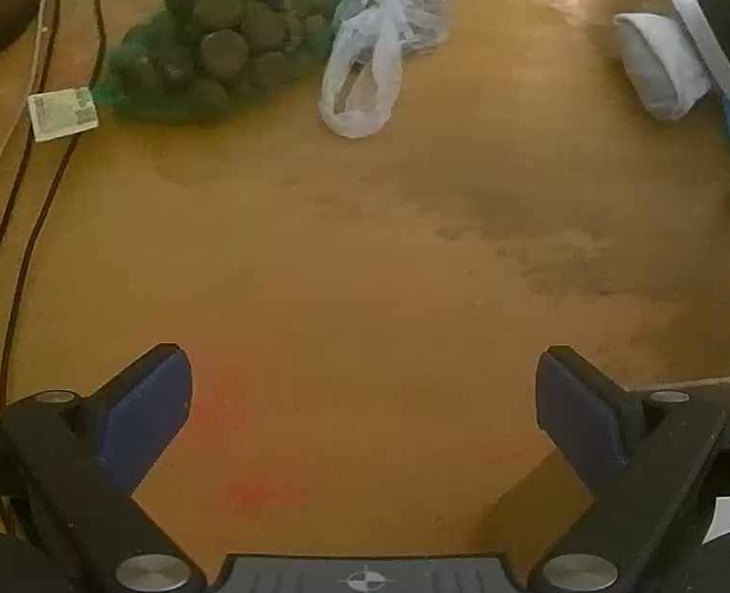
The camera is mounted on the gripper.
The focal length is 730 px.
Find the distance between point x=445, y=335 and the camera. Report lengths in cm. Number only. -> 38.3
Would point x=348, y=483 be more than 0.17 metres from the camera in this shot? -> yep
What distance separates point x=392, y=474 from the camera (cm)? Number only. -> 35.1
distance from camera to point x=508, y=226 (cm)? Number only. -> 41.4
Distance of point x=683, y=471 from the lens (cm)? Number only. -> 7.7
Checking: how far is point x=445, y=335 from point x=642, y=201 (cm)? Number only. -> 15.8
